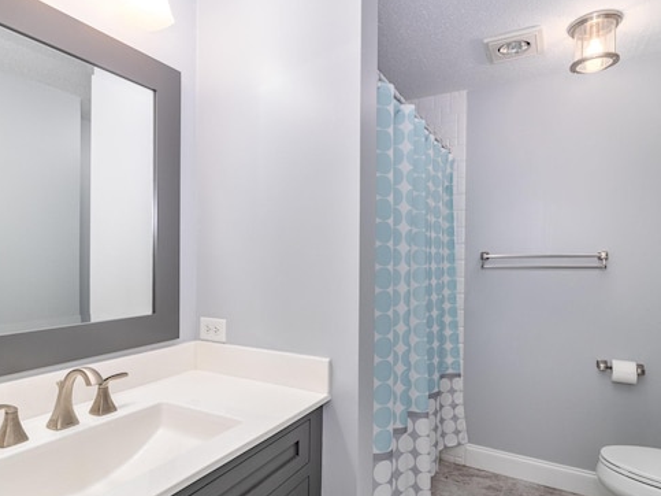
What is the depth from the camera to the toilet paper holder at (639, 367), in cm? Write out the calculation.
Edges: (596, 365), (645, 370)
Actual span parallel to the image plane ~ 26.0 cm
Span in pixels = sqrt((645 - 596)**2 + (370 - 365)**2) = 49 px
Focal length ~ 390 px
Depth = focal length * actual span / span in pixels = 390 * 26.0 / 49 = 206.9 cm
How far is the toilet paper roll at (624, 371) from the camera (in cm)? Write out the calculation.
Edges: (611, 374), (638, 374)
Actual span parallel to the image plane ~ 13.7 cm
Span in pixels = 638 - 611 = 27 px
Depth = focal length * actual span / span in pixels = 390 * 13.7 / 27 = 197.9 cm
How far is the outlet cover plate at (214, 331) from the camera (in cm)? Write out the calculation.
Edges: (199, 329), (226, 329)
Actual span parallel to the image plane ~ 10.1 cm
Span in pixels = 226 - 199 = 27 px
Depth = focal length * actual span / span in pixels = 390 * 10.1 / 27 = 145.9 cm
